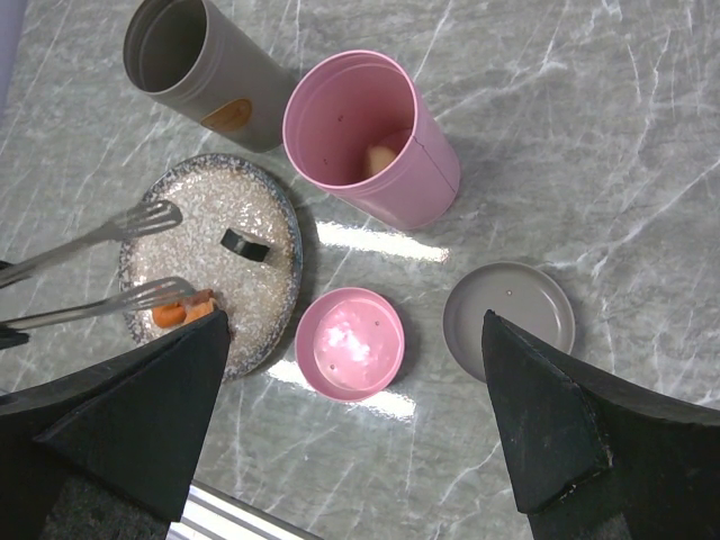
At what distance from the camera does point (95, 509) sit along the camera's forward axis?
0.259 ft

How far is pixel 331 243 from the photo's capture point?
485 millimetres

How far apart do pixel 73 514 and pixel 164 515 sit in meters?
0.034

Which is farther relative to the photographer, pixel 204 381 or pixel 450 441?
pixel 450 441

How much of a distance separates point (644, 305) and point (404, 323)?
8.35 inches

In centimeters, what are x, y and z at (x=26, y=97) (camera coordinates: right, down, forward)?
(-56.2, -28.0, 72.0)

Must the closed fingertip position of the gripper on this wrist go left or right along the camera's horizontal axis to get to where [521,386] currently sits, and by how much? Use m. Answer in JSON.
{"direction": "right", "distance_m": 0.043}

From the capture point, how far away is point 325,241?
1.600 ft

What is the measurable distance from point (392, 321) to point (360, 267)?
68 millimetres

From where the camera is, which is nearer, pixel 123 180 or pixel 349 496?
pixel 349 496

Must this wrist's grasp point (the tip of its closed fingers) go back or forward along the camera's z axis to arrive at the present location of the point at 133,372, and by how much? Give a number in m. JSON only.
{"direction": "back", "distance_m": 0.057}

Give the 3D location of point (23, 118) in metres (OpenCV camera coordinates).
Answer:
(-0.565, -0.244, 0.717)

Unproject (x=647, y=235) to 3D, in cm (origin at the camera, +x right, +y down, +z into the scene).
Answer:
(23.9, -2.7, 37.5)

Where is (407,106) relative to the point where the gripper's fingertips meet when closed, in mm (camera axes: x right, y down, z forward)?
(40, -160, 240)

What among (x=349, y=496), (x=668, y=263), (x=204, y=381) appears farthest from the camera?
(x=349, y=496)

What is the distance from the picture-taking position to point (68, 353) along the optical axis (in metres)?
0.625

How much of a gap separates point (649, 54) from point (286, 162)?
1.229 ft

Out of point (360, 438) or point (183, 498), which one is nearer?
point (183, 498)

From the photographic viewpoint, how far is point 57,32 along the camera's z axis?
70.6cm

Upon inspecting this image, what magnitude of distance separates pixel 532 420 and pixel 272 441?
1.449ft

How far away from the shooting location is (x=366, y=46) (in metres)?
0.494

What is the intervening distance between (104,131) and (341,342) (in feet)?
1.607

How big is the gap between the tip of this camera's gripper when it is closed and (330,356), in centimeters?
31.8

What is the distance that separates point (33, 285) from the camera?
66.8 centimetres

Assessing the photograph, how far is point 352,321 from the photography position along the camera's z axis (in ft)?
1.505

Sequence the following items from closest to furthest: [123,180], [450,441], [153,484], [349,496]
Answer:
1. [153,484]
2. [450,441]
3. [349,496]
4. [123,180]

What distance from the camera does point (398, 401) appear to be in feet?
1.444
